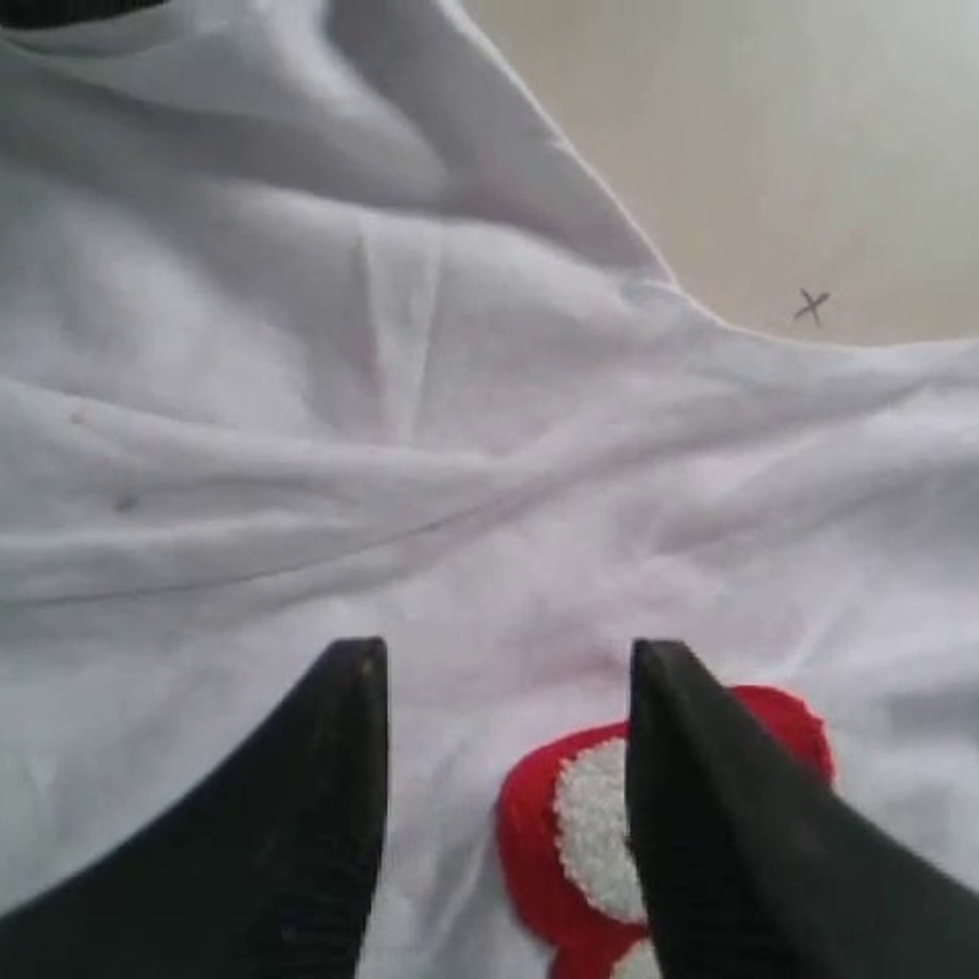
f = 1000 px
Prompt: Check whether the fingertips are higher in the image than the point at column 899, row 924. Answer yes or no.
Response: yes

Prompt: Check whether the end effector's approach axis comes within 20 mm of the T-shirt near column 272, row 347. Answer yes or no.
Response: no

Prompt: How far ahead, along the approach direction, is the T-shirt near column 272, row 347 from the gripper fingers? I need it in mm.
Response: about 103 mm

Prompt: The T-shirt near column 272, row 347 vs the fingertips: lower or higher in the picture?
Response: higher

